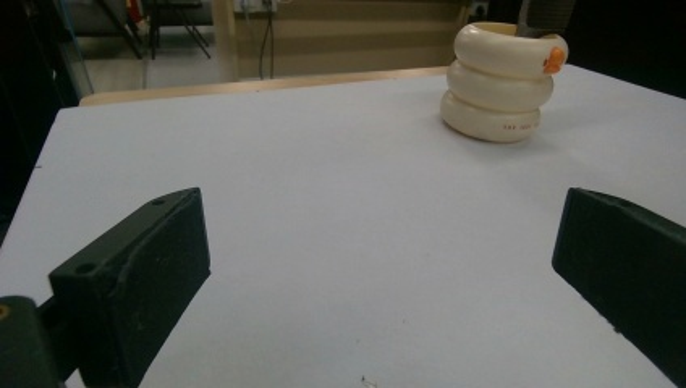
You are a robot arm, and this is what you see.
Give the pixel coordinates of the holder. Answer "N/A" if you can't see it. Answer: 500,81
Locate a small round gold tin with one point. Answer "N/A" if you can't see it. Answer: N/A
